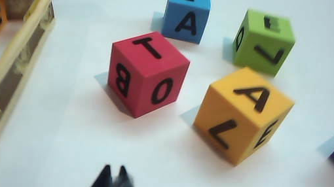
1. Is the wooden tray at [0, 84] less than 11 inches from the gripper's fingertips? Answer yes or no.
Yes.
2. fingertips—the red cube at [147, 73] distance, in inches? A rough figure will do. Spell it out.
Six inches.
